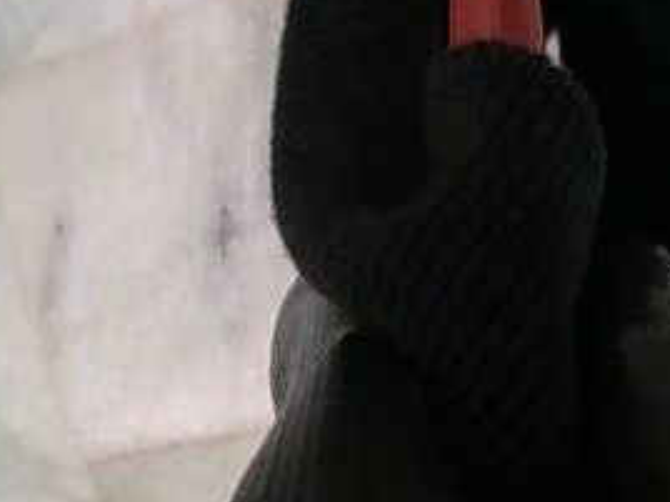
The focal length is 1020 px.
viewer distance to the surface at <33, 96>:
83 centimetres
the black knit garment at <558, 448> depth (from camera):
6 centimetres
the surface at <118, 78> camera range:
78 centimetres
the surface at <96, 191> depth estimate:
82 centimetres
the surface at <453, 231> z-depth:
6 centimetres
